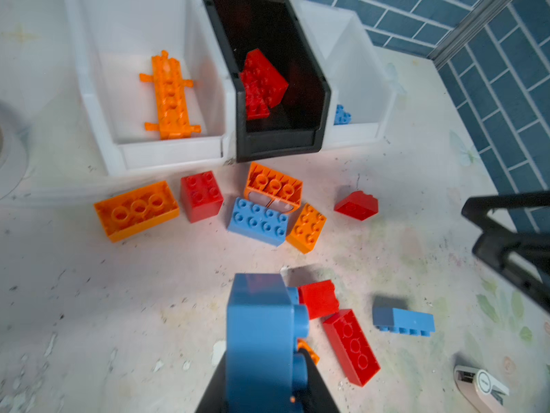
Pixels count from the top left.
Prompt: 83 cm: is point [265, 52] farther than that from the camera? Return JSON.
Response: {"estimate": false}

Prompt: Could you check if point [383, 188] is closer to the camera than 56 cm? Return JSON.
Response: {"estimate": true}

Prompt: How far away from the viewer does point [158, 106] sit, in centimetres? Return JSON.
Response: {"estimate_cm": 25.3}

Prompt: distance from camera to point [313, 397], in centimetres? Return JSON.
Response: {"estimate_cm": 6.4}

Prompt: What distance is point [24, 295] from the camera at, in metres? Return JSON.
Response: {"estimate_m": 0.170}

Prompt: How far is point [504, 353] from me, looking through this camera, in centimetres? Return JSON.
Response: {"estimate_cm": 35.8}

